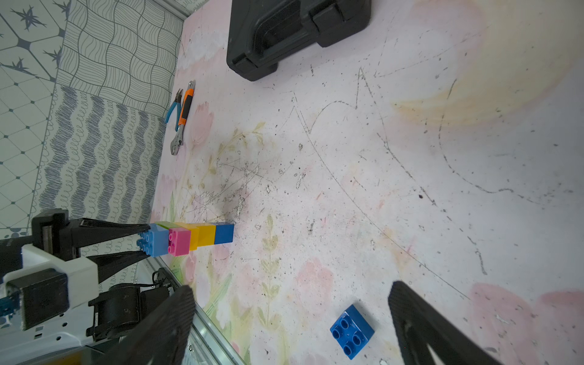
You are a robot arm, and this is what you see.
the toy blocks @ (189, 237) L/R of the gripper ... left
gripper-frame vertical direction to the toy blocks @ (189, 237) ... down
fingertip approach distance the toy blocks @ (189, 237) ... 17.2 cm
